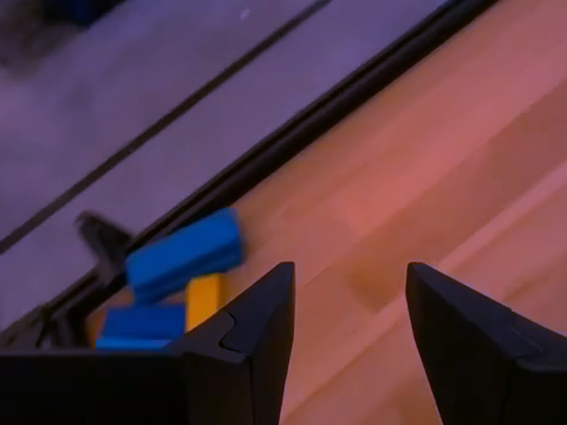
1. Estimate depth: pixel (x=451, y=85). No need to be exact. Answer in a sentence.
Its depth is about 0.31 meters.
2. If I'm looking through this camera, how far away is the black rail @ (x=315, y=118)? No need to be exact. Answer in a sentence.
It's 0.32 meters away.
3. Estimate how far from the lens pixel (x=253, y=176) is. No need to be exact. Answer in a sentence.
It's about 0.32 meters away.
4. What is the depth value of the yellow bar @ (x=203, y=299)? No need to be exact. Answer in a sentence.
Its depth is about 0.28 meters.
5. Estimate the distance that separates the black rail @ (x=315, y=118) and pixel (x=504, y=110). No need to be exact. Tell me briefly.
Best guess: 0.15 meters.
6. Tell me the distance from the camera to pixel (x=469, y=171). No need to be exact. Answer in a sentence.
Its depth is about 0.27 meters.
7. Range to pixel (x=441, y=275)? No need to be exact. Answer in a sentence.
I'd estimate 0.09 meters.
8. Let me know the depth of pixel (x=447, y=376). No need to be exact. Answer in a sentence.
It's roughly 0.08 meters from the lens.
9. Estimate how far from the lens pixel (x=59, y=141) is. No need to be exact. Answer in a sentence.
It's roughly 1.89 meters from the lens.
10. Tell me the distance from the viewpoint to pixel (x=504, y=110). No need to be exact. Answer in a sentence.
Pixel (x=504, y=110) sits about 0.28 meters away.
